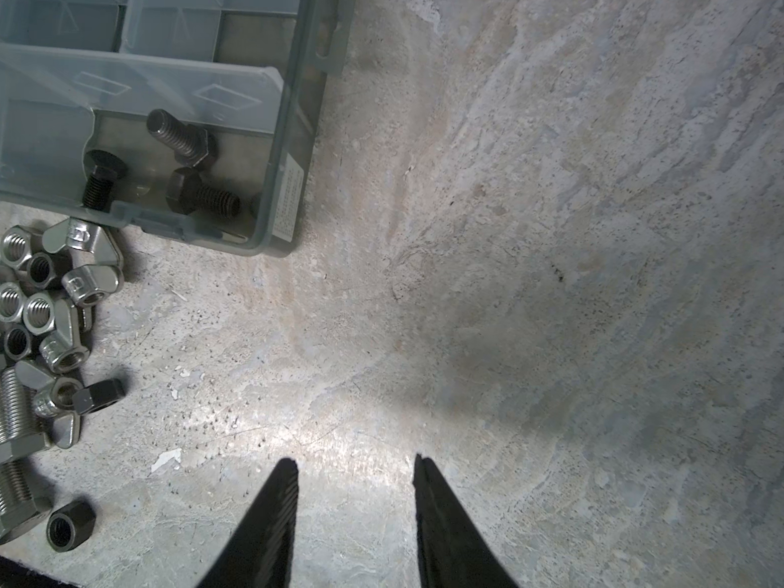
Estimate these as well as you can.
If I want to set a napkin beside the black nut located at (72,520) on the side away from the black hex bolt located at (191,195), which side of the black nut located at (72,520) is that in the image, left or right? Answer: left
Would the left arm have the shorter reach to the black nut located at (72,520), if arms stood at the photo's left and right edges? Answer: yes
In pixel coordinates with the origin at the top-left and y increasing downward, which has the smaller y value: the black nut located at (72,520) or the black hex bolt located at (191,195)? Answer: the black hex bolt
